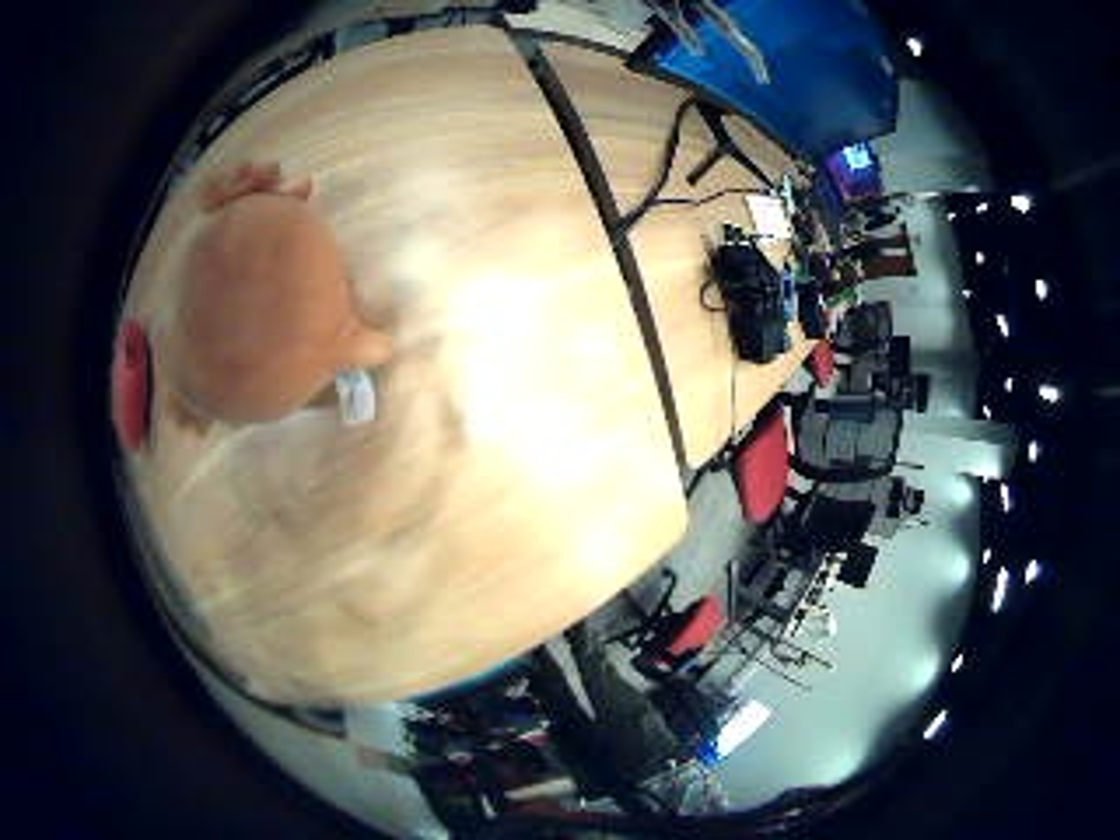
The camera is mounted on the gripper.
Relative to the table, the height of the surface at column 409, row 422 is 0.000 m.
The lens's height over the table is 0.193 m.
